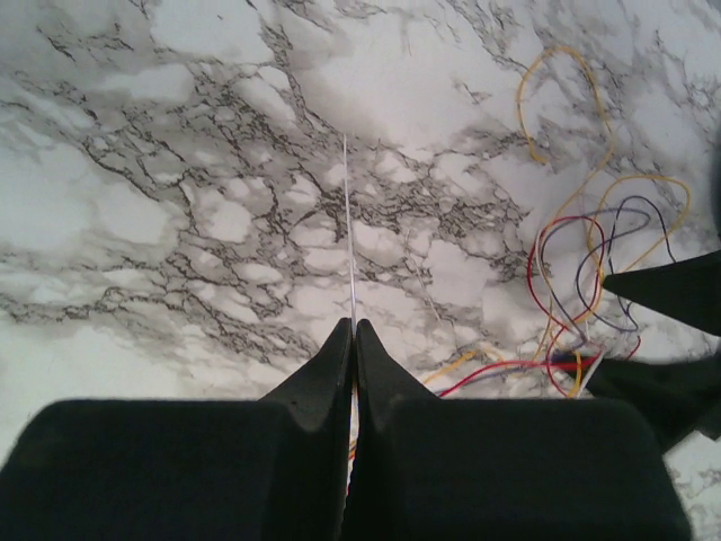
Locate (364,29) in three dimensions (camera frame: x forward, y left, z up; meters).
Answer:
(0.259, -0.003, 0.143)

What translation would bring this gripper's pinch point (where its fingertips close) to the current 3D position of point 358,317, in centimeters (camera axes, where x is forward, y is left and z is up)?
(11.6, -0.5, -0.9)

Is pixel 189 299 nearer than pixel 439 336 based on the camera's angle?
Yes

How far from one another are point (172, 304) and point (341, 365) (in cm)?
14.4

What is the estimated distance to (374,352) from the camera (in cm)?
11.1

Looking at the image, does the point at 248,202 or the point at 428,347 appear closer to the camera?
the point at 248,202

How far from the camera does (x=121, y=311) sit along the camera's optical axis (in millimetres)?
204

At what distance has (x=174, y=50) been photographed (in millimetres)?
210

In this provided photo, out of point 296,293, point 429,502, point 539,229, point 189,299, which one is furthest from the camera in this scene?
point 539,229

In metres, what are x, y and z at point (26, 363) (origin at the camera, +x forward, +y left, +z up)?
(0.187, 0.143, -0.039)

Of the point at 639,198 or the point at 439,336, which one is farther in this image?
the point at 639,198

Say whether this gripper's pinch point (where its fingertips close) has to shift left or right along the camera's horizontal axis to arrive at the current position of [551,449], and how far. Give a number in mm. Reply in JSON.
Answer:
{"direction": "right", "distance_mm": 20}

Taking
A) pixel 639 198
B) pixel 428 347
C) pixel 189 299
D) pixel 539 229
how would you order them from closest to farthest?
pixel 189 299, pixel 428 347, pixel 539 229, pixel 639 198

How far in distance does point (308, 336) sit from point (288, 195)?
0.08m

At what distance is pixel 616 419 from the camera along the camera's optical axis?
33 mm

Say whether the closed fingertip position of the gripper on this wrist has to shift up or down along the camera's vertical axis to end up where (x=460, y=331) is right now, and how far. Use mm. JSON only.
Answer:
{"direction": "down", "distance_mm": 23}

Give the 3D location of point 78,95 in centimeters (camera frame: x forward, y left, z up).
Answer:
(19.2, 12.4, 7.8)

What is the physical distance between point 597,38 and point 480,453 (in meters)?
0.44

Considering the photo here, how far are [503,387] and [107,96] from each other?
306mm

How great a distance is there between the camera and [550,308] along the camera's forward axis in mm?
350

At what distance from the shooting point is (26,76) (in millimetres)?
183

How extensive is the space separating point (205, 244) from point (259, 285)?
35mm

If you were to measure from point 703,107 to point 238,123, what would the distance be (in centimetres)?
48.8

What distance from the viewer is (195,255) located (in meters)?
0.22

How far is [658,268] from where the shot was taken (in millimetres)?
296

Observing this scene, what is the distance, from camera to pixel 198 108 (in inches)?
8.52

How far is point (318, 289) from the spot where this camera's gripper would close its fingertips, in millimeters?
104
